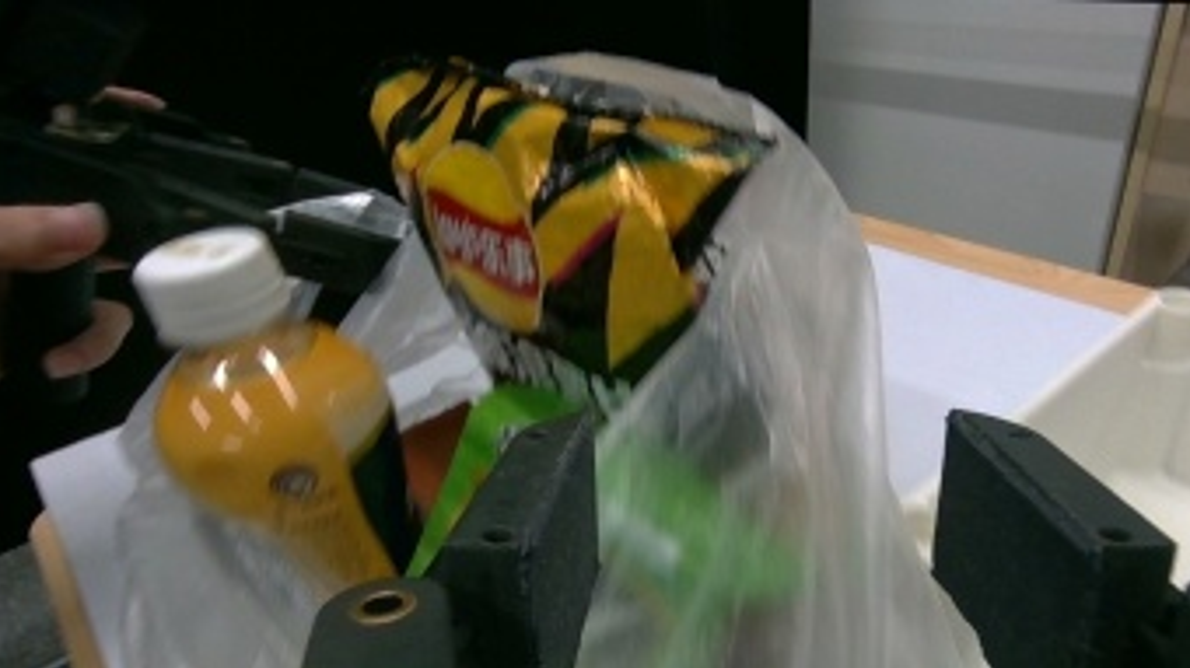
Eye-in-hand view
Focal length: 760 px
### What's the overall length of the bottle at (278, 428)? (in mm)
95 millimetres.

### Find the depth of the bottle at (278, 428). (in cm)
19.1 centimetres.

